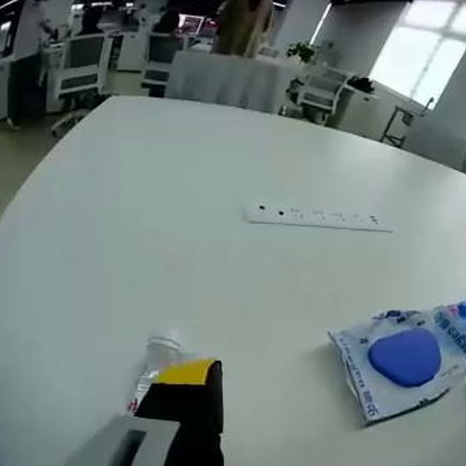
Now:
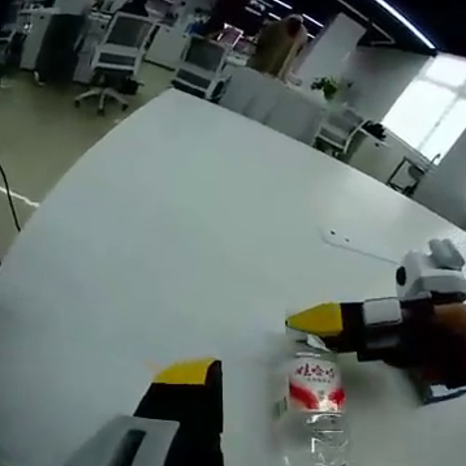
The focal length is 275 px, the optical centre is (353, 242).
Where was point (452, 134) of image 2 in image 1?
[442, 76]
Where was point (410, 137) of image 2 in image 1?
[400, 85]
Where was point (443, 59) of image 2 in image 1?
[420, 2]
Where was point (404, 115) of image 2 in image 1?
[390, 64]
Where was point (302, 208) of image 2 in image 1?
[228, 188]
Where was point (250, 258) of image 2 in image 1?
[142, 266]
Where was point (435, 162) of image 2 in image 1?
[429, 106]
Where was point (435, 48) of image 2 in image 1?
out of view
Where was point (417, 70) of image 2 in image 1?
[396, 18]
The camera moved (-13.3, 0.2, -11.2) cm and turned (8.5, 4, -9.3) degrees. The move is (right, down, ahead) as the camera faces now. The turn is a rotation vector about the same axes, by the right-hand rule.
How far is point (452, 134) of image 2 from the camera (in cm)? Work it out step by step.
Match in image 1: (442, 76)
Lens distortion: too large to triangulate
Estimated depth ≈ 332.4 cm
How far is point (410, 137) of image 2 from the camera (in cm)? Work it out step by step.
Match in image 1: (400, 85)
Lens distortion: too large to triangulate
Estimated depth ≈ 388.6 cm
